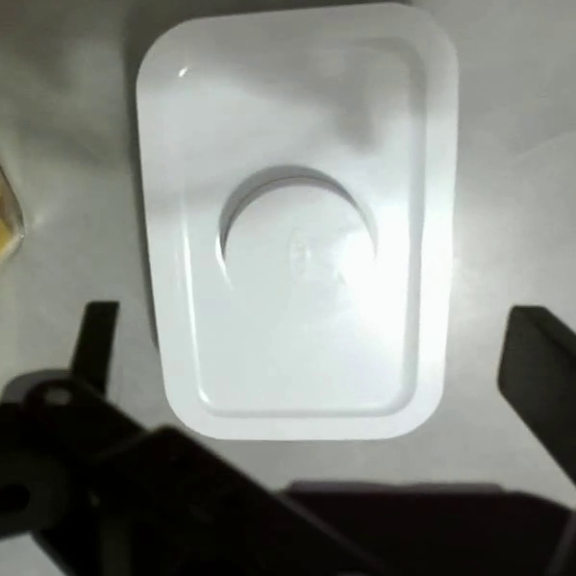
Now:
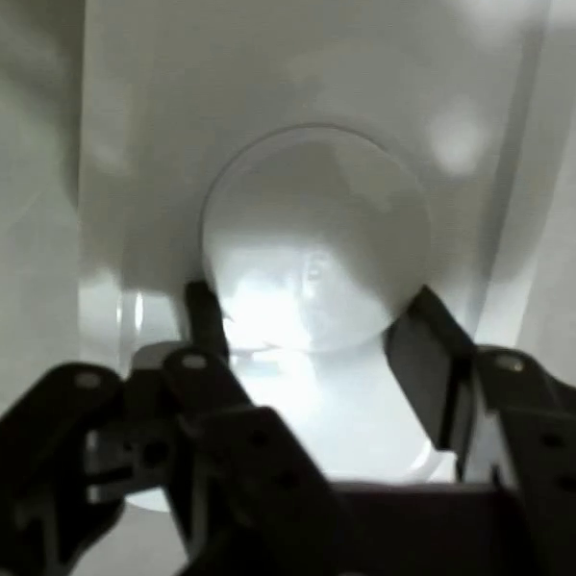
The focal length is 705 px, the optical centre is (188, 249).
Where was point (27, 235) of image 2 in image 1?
hidden
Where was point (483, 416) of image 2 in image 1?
on the gripper
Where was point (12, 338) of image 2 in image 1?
hidden
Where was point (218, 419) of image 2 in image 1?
on the gripper
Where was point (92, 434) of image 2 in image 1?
on the gripper
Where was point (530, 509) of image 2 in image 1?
on the gripper
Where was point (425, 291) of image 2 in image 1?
moved
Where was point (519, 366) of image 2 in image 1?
on the gripper
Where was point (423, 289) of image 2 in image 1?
moved
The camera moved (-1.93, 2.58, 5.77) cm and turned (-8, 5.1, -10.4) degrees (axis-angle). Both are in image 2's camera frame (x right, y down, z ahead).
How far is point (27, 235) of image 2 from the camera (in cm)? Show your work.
Same point in image 1: hidden, so can't triangulate
Depth by eye ≈ 27.4 cm
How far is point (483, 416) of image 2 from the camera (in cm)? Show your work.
Same point in image 1: it moves with the camera, so can't triangulate
Depth by eye ≈ 11.3 cm
